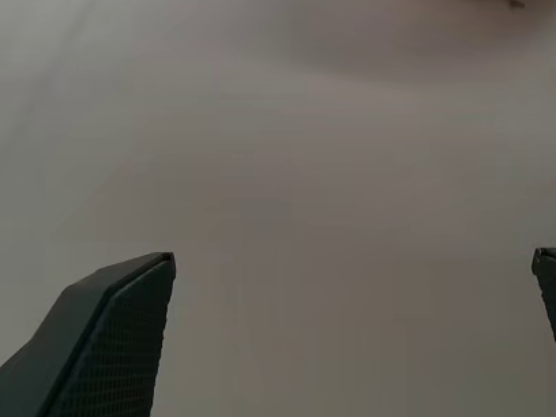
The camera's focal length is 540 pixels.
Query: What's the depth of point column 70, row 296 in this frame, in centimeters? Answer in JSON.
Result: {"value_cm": 7.7}
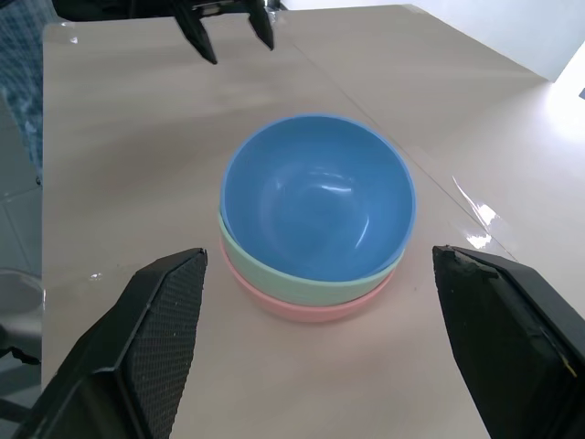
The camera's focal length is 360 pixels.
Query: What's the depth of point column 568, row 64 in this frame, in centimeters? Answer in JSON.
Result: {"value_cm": 73.0}
